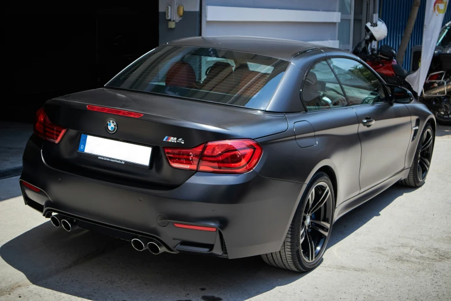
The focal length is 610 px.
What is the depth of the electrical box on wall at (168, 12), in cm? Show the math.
Edges: (168, 5), (168, 20)
Actual size ~ 21.5 cm
Size in the image = 20 - 5 = 15 px
Depth = focal length * actual size / size in the image = 610 * 21.5 / 15 = 874.3 cm
